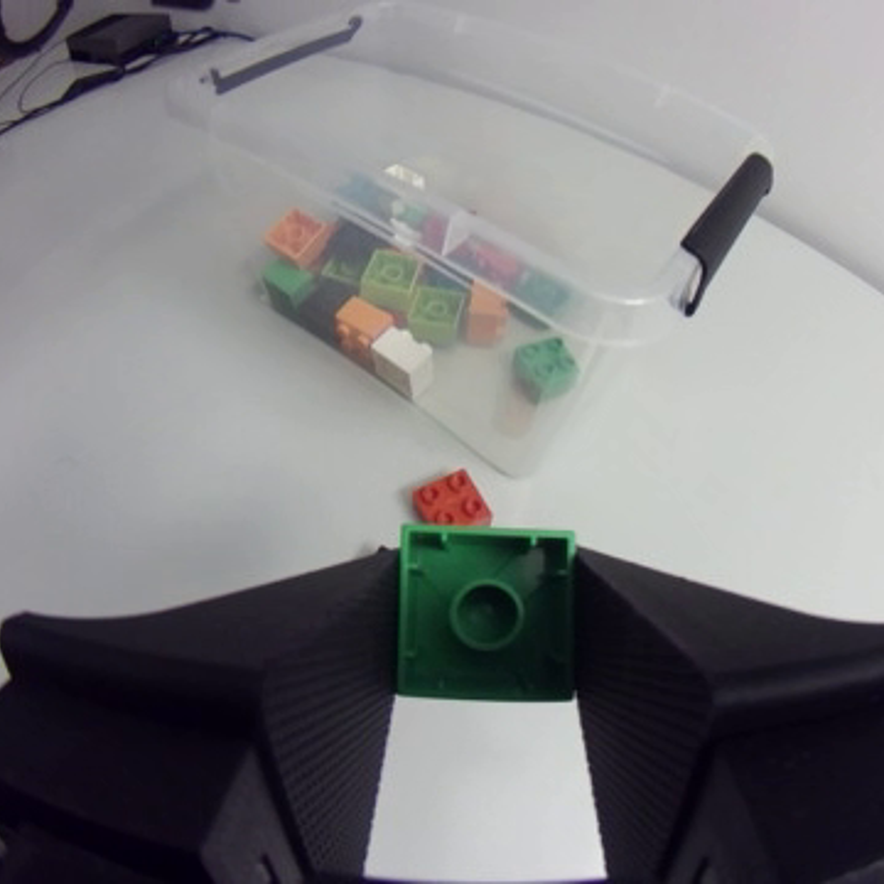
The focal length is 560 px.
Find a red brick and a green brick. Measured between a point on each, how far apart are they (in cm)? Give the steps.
Red brick: pixel (450, 499), depth ≈ 28.9 cm
Green brick: pixel (484, 612), depth ≈ 9.2 cm
Difference in the image plane ≈ 2.3 cm
Depth difference = 28.9 − 9.2 = 19.7 cm
Total distance = √(difference in the image plane² + depth difference²) = √(2.3² + 19.7²) = 19.8 cm
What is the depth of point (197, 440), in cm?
31.0
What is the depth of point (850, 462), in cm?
35.4
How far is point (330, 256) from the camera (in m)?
0.262
